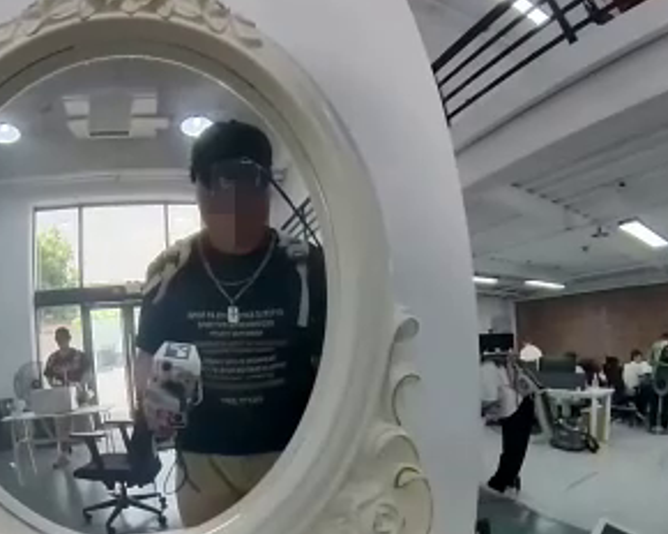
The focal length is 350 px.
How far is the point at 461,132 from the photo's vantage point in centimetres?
293.0

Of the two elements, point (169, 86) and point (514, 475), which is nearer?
point (169, 86)

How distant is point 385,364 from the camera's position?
364mm

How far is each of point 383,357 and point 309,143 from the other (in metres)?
0.248

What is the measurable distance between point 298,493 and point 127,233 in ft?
1.060

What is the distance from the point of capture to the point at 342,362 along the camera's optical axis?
35.2 centimetres

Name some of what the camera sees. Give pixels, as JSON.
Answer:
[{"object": "round mirror", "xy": [132, 295]}]

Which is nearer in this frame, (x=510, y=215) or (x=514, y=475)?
(x=514, y=475)

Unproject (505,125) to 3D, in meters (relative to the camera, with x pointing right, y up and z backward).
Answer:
(1.266, 1.092, -2.636)

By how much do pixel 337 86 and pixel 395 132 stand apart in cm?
9.8

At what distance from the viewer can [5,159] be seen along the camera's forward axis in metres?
0.281

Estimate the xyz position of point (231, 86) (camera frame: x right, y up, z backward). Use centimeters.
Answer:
(-10.9, 21.7, -40.3)

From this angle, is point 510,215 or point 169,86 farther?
point 510,215

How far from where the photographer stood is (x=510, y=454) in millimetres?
2936

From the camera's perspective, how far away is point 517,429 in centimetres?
296.0

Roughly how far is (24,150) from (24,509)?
0.377m

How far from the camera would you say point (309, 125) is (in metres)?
0.402

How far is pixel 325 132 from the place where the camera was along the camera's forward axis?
40.5 cm
